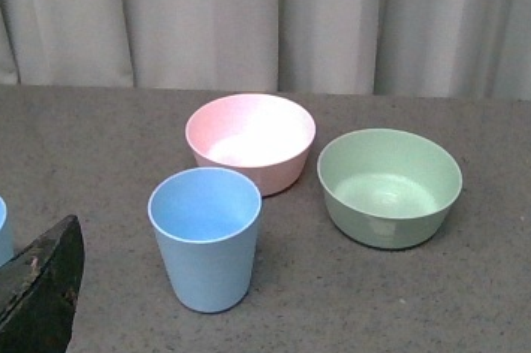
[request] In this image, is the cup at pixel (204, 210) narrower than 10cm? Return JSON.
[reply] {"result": true}
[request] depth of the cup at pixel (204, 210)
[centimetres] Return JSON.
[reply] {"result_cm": 45.0}
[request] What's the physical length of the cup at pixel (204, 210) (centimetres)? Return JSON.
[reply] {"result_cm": 10.1}
